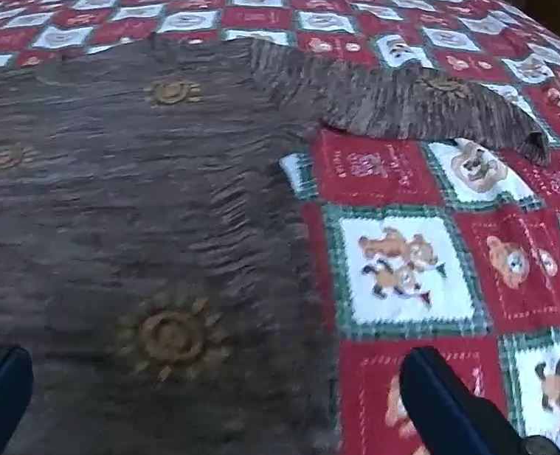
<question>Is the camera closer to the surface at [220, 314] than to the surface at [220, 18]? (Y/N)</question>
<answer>Y.</answer>
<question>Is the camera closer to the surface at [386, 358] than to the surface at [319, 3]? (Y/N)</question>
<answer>Y.</answer>
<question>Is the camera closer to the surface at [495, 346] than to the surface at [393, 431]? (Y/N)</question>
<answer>N.</answer>
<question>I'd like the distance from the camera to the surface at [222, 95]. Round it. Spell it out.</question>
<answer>Thirty-eight centimetres.</answer>
